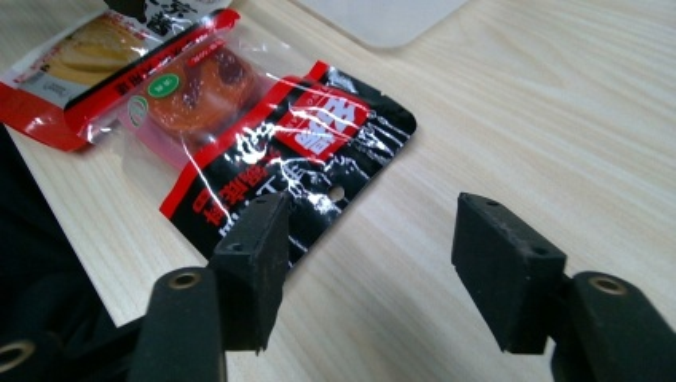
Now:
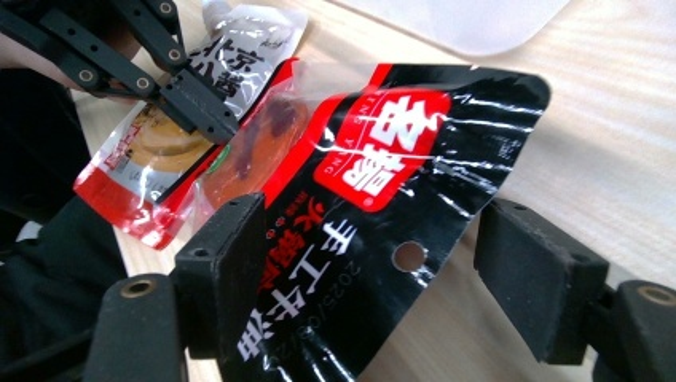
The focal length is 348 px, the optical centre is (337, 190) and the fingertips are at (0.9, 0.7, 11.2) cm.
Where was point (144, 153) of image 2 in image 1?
[63, 68]
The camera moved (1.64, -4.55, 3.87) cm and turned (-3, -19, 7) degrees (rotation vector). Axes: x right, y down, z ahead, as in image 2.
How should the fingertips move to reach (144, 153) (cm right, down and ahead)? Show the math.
Same point in image 1: (63, 68)
Lens distortion: small
Corrected for the turn = (63, 68) rotated by (3, 19, -7) degrees = (202, 93)
Disparity in y = 93 - 153 = -60 px
Pixels from centre = 93 - 190 = -97 px
Depth = (focal length · move down - pixels from centre · move ahead) / disparity = (348 · (-4.55) - (-97) · 3.87) / (-60) = (-1583.4 - (-375.39)) / (-60) = -1208.01 / (-60) = 20.1 cm
Right of the camera = (x - centre x) · depth / focal length = (144 - 337) · 20.1 / 348 = -11.1 cm
Down from the camera = (y - centre y) · depth / focal length = (153 - 190) · 20.1 / 348 = -2.1 cm
From the fingertips = (right, down, depth) - fingertips = (-11.1, -2.1, 20.1) - (0.9, 0.7, 11.2) = (-12.0, -2.8, 8.9) cm
Between the fingers? no
